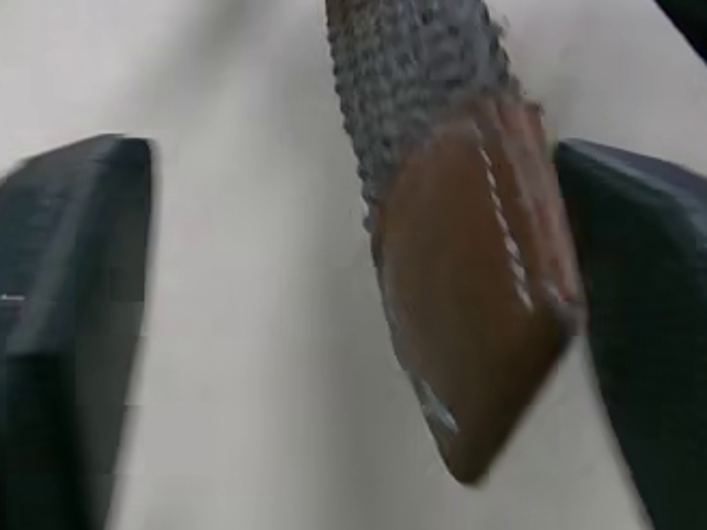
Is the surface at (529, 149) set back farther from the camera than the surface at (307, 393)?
nope
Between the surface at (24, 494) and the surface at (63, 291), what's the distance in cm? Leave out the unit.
1.4
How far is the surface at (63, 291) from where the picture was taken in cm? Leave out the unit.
6.1
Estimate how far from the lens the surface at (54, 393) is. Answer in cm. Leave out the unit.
5.9
